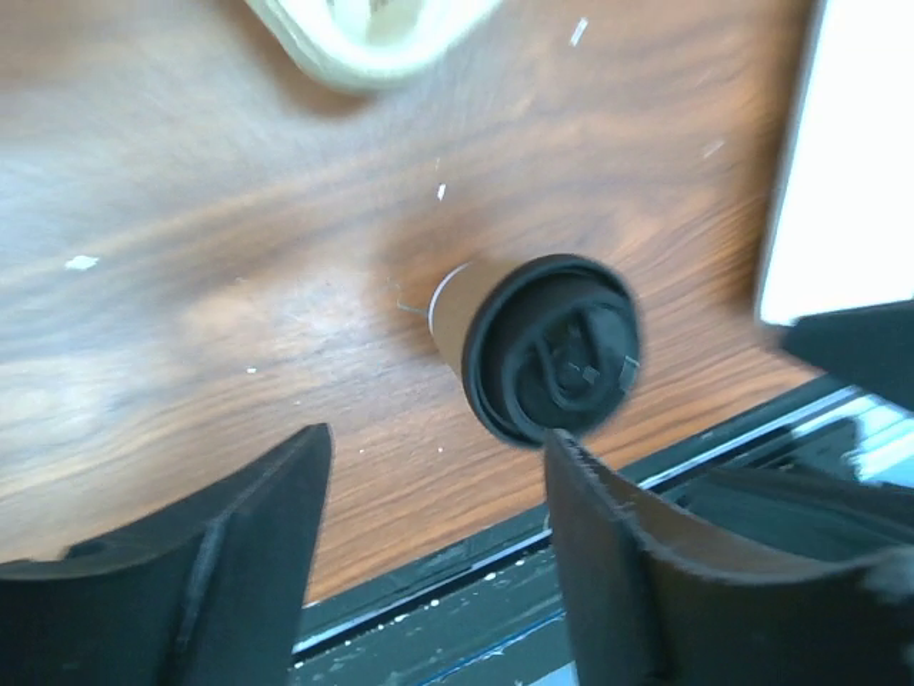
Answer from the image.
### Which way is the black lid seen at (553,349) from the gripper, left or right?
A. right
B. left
A

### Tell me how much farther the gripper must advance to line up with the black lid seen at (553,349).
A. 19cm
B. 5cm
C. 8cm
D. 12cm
C

